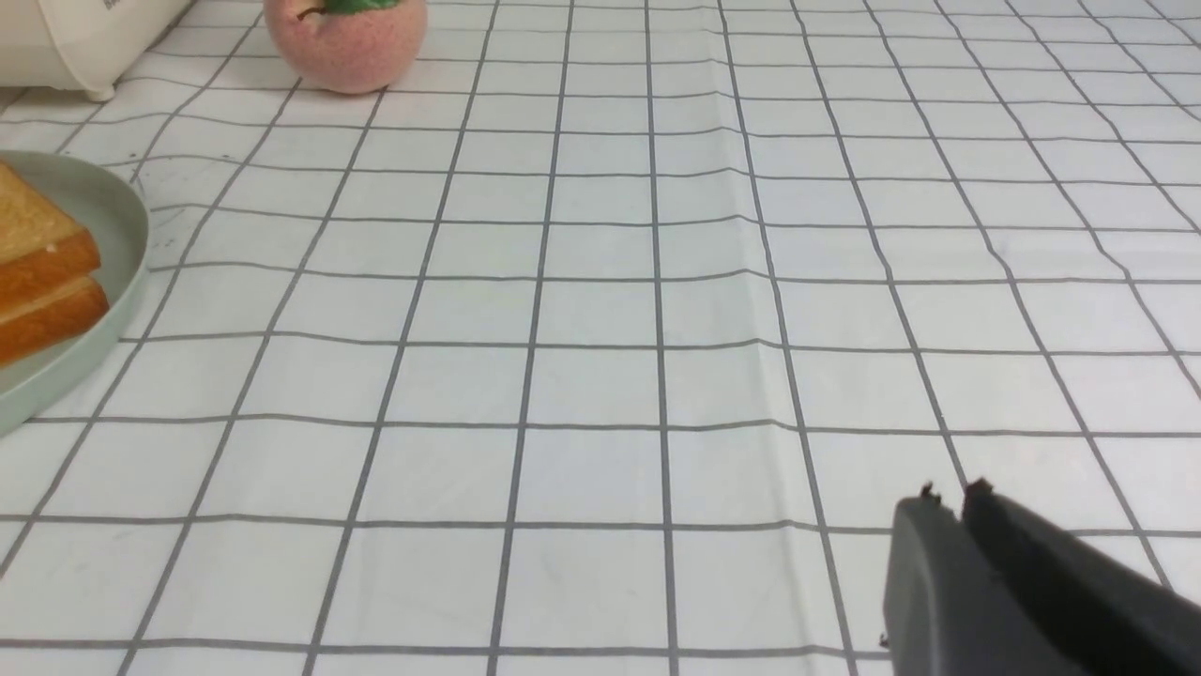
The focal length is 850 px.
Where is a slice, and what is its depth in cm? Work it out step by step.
Position in the image: (64, 313)
Edges: (38, 298), (57, 342)
Span in the image = √((57 − 38)² + (342 − 298)²) = 48 px
Actual span ≈ 1.7 cm
Depth = focal length × actual span ÷ span in the image = 850 × 1.7 ÷ 48 = 30.1 cm
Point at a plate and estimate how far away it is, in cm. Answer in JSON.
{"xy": [89, 191], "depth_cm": 35.3}
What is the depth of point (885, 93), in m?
0.454
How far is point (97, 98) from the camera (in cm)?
42.8
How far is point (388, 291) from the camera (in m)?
0.331
